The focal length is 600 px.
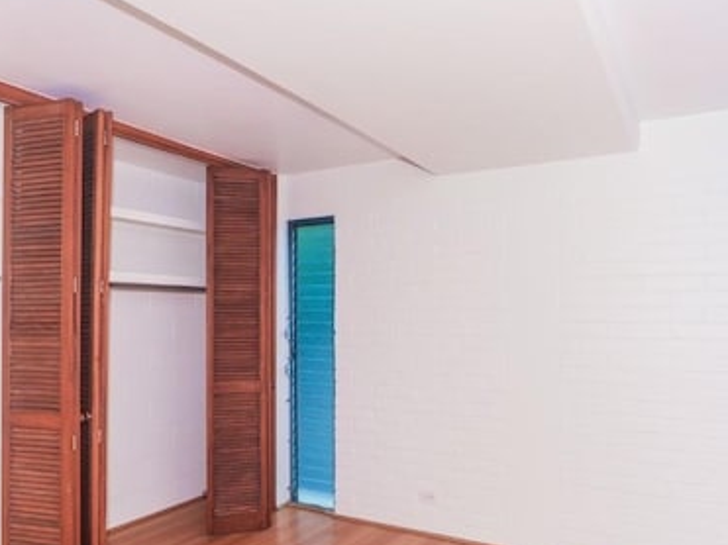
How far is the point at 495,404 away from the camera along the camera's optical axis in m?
3.65

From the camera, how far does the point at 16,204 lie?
2.87m

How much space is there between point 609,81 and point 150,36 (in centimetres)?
180

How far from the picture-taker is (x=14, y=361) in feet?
9.36

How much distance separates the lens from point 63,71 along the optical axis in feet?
8.87

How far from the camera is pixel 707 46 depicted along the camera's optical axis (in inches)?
95.2

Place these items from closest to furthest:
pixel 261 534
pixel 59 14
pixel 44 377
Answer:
pixel 59 14 < pixel 44 377 < pixel 261 534

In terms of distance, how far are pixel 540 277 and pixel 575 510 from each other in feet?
4.52

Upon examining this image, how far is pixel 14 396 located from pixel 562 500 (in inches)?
116

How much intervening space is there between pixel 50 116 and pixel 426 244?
88.4 inches

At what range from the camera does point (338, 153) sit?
159 inches

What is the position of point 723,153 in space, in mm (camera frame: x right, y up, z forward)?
(1883, 616, 3082)

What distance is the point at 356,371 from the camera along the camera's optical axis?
13.9 ft

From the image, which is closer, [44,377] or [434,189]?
[44,377]

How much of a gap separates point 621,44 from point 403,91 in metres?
0.90

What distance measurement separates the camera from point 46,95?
297 centimetres

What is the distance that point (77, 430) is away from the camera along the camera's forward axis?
2750mm

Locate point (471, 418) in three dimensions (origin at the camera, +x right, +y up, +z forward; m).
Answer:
(0.69, -0.94, 3.73)

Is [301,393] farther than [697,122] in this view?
Yes

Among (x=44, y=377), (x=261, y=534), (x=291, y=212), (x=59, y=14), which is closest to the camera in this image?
(x=59, y=14)

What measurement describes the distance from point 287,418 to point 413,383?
3.69 ft

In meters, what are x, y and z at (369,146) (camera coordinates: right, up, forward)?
(0.04, 0.80, 3.86)

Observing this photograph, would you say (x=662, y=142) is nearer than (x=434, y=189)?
Yes
